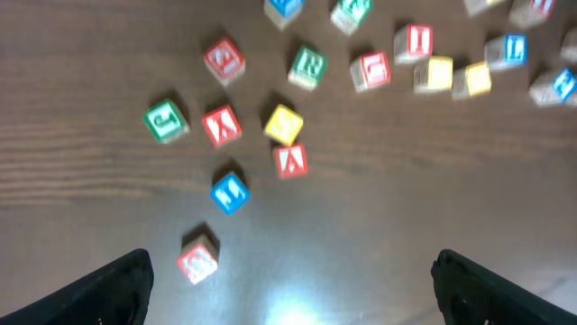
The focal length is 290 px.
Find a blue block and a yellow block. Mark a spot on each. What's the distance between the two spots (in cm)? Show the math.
Blue block: pixel (229, 193), depth ≈ 29.0 cm
Yellow block: pixel (478, 70), depth ≈ 33.6 cm
Gap across the image ≈ 30.9 cm
Depth gap = 33.6 - 29.0 = 4.6 cm
Straight-line distance = sqrt(gap across the image^2 + depth gap^2) = sqrt(30.9^2 + 4.6^2) = 31.2 cm
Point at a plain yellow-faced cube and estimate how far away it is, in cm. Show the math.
Pixel: (283, 126)
Opposite edges: (270, 117), (298, 134)
Apparent size = sqrt((298 - 270)^2 + (134 - 117)^2) = 33 px
True size ≈ 3.3 cm
Distance = focal length * true size / apparent size = 290 * 3.3 / 33 = 29.0 cm
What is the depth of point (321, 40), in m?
0.331
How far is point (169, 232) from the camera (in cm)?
31.1
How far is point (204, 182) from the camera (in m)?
0.315
